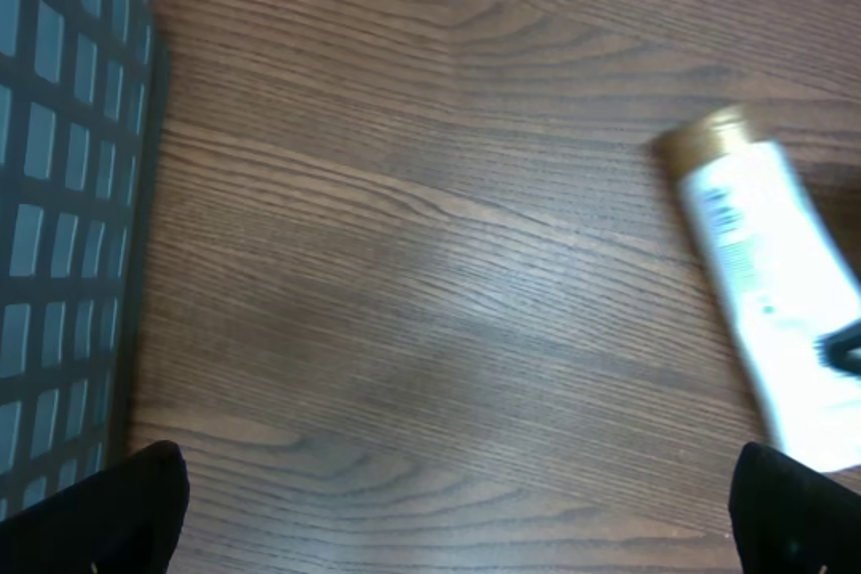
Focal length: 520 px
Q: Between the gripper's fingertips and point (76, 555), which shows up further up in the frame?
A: the gripper's fingertips
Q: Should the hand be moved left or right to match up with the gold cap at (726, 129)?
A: right
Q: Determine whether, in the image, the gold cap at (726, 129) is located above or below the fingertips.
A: above
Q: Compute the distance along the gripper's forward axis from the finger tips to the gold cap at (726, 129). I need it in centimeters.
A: around 23.9 centimeters
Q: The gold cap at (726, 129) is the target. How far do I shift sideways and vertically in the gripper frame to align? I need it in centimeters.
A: right 16.1 centimeters, then up 2.4 centimeters
